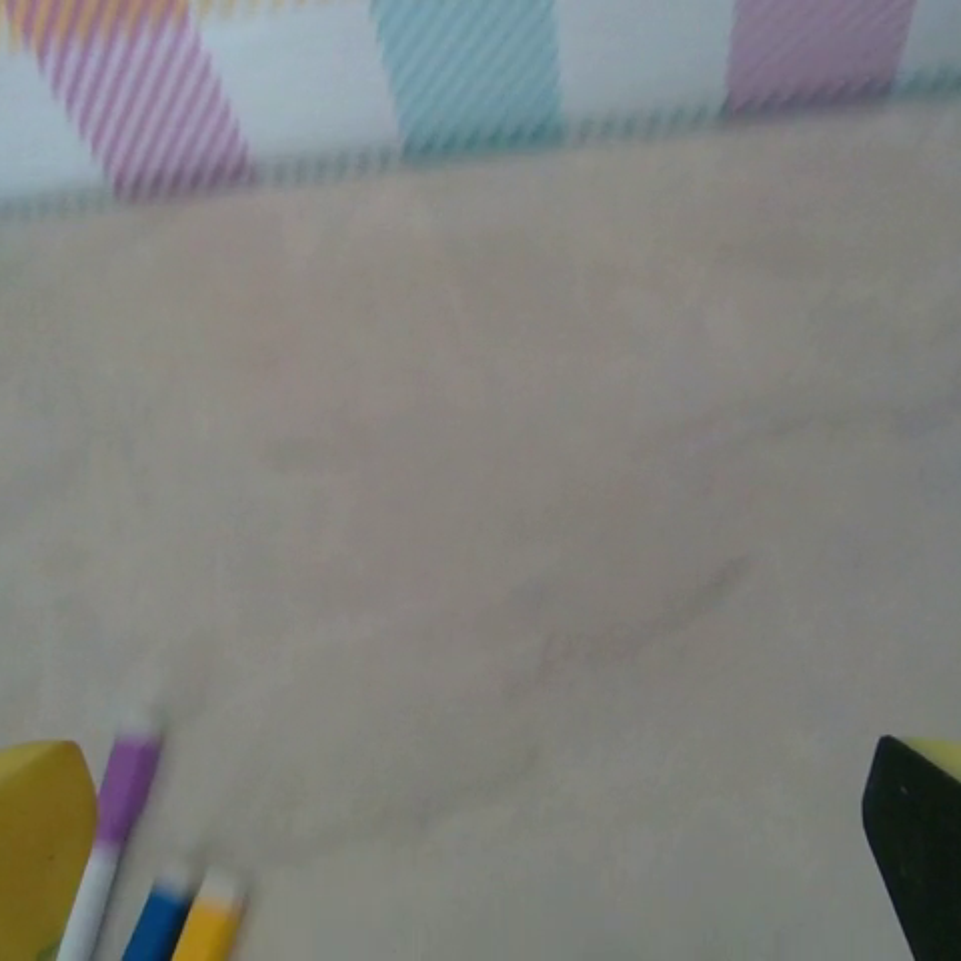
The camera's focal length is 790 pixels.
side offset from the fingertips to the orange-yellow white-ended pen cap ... Left 7.5cm
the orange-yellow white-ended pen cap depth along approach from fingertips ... 8.1cm
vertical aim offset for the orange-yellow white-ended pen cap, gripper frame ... Down 14.1cm
